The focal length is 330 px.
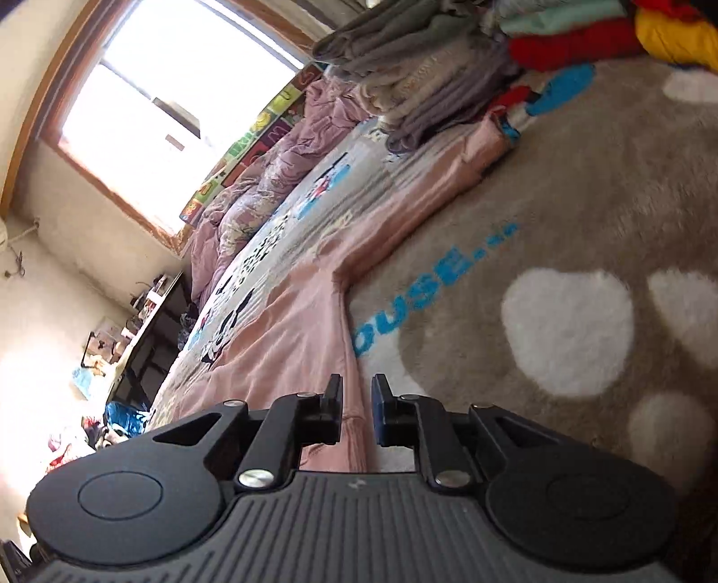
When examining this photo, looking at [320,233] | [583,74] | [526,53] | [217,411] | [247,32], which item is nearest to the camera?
[217,411]

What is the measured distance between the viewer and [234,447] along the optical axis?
2.90 inches

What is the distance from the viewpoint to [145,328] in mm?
1550

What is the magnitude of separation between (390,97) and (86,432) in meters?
1.724

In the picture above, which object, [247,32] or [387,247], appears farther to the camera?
[247,32]

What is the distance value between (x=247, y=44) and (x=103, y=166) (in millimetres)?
1224

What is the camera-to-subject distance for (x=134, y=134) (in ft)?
5.130

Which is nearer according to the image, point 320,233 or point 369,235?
point 369,235

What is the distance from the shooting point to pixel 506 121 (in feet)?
0.926

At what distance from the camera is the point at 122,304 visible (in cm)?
211.2

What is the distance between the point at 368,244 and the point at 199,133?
1878 millimetres

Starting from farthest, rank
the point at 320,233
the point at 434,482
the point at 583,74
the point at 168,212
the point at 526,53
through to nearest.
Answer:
the point at 168,212 > the point at 320,233 > the point at 526,53 > the point at 583,74 > the point at 434,482

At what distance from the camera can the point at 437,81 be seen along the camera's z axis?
15.17 inches

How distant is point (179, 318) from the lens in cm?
217.3

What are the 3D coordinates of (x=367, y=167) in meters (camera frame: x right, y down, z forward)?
(0.024, -0.256, 0.594)

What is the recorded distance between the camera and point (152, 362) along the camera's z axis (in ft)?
6.788

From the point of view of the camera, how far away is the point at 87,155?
1551 millimetres

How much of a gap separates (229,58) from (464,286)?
200.7 cm

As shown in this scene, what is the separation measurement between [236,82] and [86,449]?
200.9 centimetres

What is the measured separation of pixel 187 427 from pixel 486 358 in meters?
0.140

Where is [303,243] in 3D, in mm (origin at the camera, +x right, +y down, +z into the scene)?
(-92, -106, 587)

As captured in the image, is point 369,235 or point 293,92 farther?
point 293,92

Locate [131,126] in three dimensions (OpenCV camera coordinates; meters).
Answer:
(-1.403, -1.112, 1.531)
